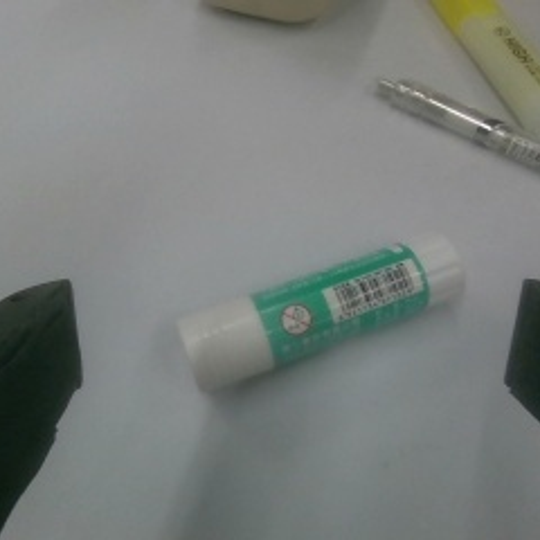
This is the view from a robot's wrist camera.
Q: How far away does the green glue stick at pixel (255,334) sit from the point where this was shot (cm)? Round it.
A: 15cm
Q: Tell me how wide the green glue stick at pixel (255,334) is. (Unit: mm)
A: 22mm
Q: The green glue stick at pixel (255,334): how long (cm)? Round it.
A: 9cm
